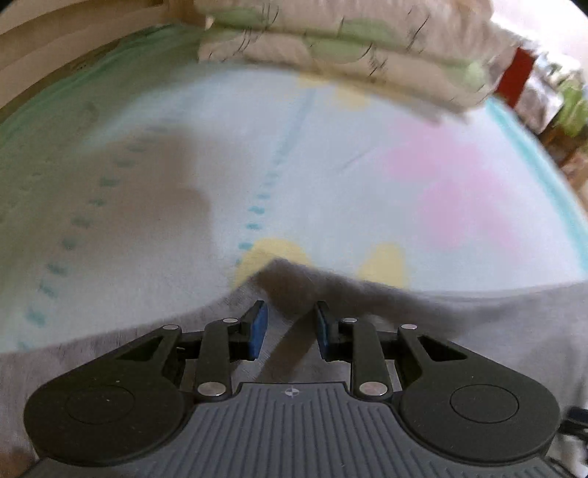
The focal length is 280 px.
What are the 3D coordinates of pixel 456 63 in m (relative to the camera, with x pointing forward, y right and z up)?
(0.404, 0.343, 0.375)

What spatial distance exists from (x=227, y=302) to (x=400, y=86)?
21.88 inches

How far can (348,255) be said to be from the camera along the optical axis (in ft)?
0.692

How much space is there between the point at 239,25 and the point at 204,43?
8.5 cm

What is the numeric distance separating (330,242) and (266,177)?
9.0 cm

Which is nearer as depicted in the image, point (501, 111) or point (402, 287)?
point (402, 287)

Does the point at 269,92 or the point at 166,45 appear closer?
the point at 269,92

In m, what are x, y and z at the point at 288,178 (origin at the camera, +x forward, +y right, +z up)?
(0.256, -0.003, 0.062)

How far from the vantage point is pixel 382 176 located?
282 millimetres

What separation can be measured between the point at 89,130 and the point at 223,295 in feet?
1.034

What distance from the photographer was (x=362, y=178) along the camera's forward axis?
0.897 feet

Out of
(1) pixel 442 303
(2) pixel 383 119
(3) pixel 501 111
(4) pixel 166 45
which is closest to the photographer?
(1) pixel 442 303

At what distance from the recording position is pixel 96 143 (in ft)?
0.846

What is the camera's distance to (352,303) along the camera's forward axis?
167 mm

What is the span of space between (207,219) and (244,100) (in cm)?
23.1

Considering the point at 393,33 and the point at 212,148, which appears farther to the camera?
the point at 393,33

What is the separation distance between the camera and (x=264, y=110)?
33.6 cm

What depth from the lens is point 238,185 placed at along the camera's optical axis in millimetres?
241

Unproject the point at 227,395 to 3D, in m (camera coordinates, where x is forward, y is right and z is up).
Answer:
(0.060, -0.016, -0.037)

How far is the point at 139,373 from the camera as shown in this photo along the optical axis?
2.40 inches

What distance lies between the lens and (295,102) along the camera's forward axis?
365mm

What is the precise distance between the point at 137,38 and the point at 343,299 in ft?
2.997

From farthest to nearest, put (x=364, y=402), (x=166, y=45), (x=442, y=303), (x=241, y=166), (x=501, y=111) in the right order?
1. (x=501, y=111)
2. (x=166, y=45)
3. (x=241, y=166)
4. (x=442, y=303)
5. (x=364, y=402)
